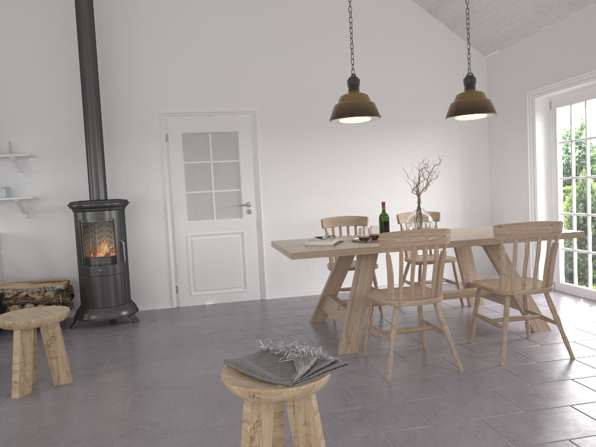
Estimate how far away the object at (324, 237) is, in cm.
407.8
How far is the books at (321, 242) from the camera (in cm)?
408.2
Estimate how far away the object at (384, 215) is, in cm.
413.4
